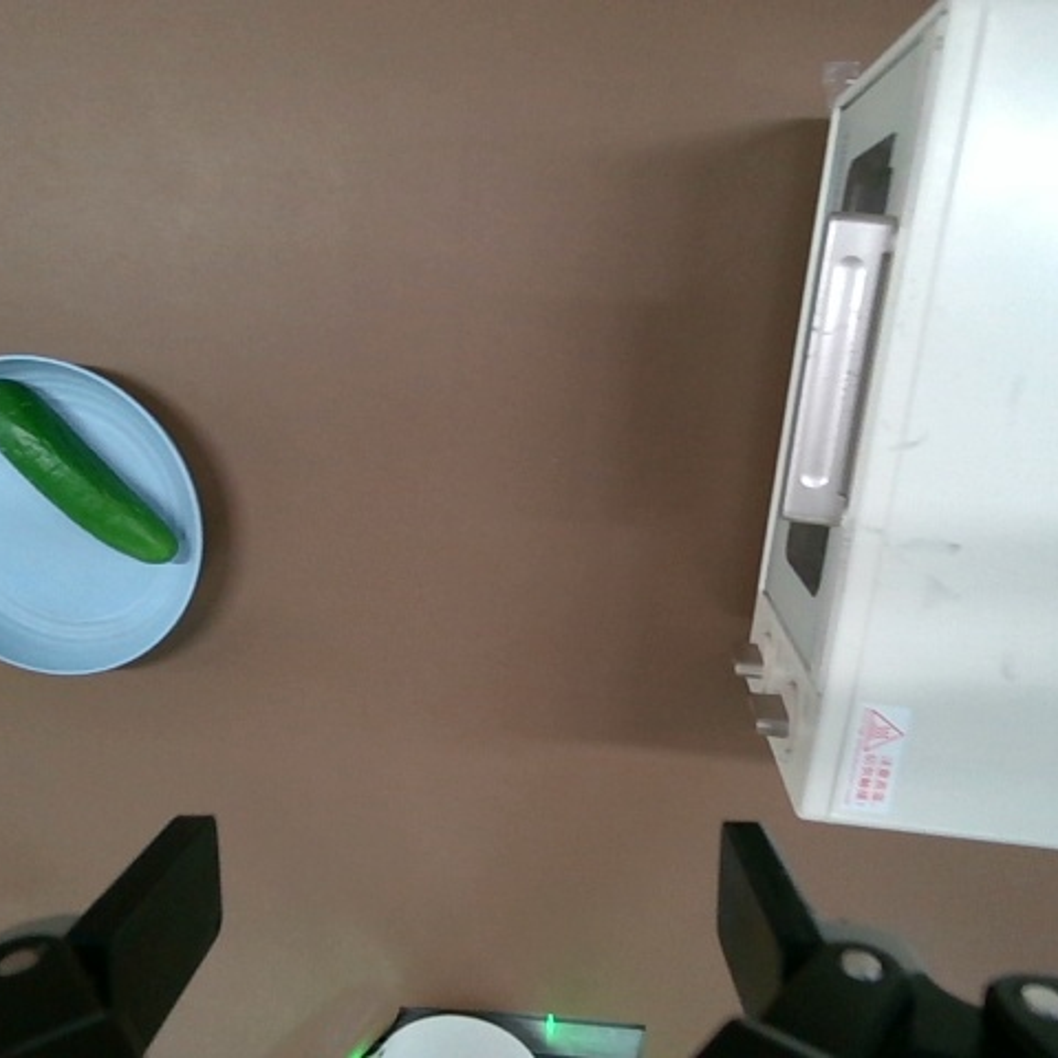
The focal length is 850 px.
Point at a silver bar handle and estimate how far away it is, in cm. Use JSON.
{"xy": [860, 241], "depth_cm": 35.3}
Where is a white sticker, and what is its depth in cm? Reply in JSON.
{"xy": [884, 726], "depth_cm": 38.5}
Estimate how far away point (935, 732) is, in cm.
38.4
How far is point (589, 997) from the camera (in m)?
0.679
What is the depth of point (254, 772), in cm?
64.7
